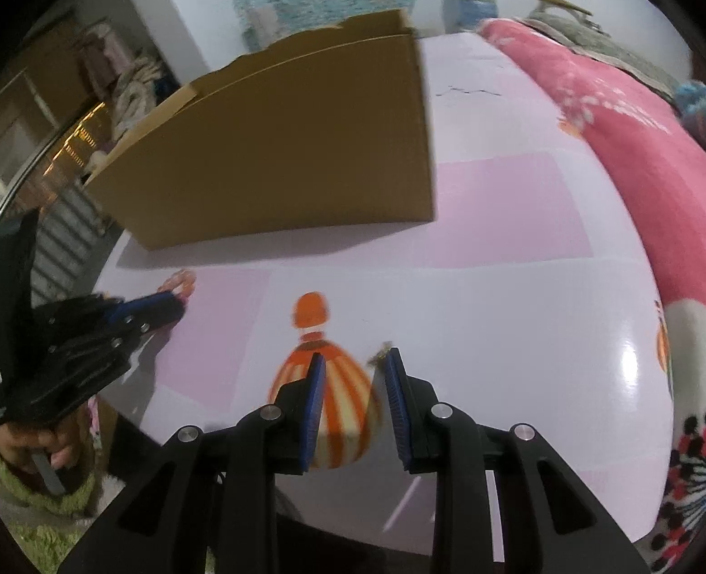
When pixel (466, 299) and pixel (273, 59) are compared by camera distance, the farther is pixel (273, 59).
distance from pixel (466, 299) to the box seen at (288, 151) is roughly 0.12 meters
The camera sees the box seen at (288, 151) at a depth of 0.13 meters.
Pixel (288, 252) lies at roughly 0.18 meters from the camera.
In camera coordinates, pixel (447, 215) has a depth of 0.16 meters.
